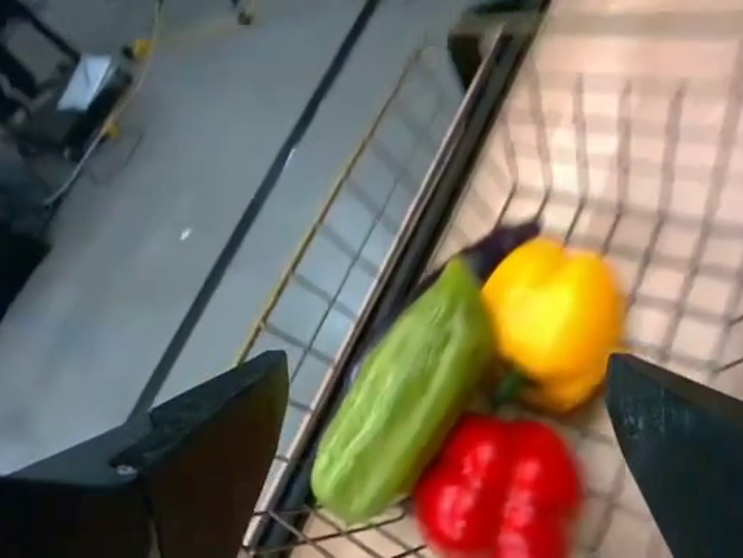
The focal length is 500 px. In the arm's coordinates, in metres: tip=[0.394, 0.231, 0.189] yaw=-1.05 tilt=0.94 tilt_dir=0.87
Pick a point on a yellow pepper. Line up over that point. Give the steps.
Yellow pepper: pixel (550, 316)
Where the gripper would land: (562, 468)
Gap right in the picture ≈ 0.005 m (measured in the arm's xy plane; from this camera angle, the point appears left of the landing spot)
Gap up in the picture ≈ 0.070 m
Picture right, in the arm's axes = (cos(yaw), sin(yaw)) = (cos(-1.05), sin(-1.05)) = (0.498, -0.867)
Picture up, in the arm's axes = (-sin(yaw), cos(yaw)) = (0.867, 0.498)
Move = gap right × picture right + gap up × picture up = 0.005 × (0.498, -0.867) + 0.070 × (0.867, 0.498) = (0.063, 0.031) m
Target = tip + move = (0.394, 0.231) + (0.063, 0.031) = (0.457, 0.262) m
Distance to move = √(0.063² + 0.031²) = 0.070 m
Already lined up (within 0.02 m)? 0.070 ≥ 0.02, so no
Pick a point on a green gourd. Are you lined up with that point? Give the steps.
Green gourd: pixel (403, 386)
Where the gripper would land: (562, 468)
Gap right in the picture ≈ -0.055 m
Gap up in the picture ≈ 0.031 m
Picture right, in the arm's axes = (cos(yaw), sin(yaw)) = (cos(-1.05), sin(-1.05)) = (0.498, -0.867)
Picture up, in the arm's axes = (-sin(yaw), cos(yaw)) = (0.867, 0.498)
Move = gap right × picture right + gap up × picture up = -0.055 × (0.498, -0.867) + 0.031 × (0.867, 0.498) = (-0.001, 0.063) m
Target = tip + move = (0.394, 0.231) + (-0.001, 0.063) = (0.393, 0.294) m
Distance to move = √((-0.001)² + 0.063²) = 0.063 m
Lined up (within 0.02 m)? 0.063 ≥ 0.02, so no
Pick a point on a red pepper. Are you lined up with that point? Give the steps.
Red pepper: pixel (503, 481)
Where the gripper would land: (562, 468)
Gap right in the picture ≈ -0.024 m
Gap up in the picture ≈ -0.005 m
Picture right, in the arm's axes = (cos(yaw), sin(yaw)) = (cos(-1.05), sin(-1.05)) = (0.498, -0.867)
Picture up, in the arm's axes = (-sin(yaw), cos(yaw)) = (0.867, 0.498)
Move = gap right × picture right + gap up × picture up = -0.024 × (0.498, -0.867) + (-0.005) × (0.867, 0.498) = (-0.016, 0.018) m
Target = tip + move = (0.394, 0.231) + (-0.016, 0.018) = (0.378, 0.249) m
Distance to move = √((-0.016)² + 0.018²) = 0.024 m
Lined up (within 0.02 m)? 0.024 ≥ 0.02, so no
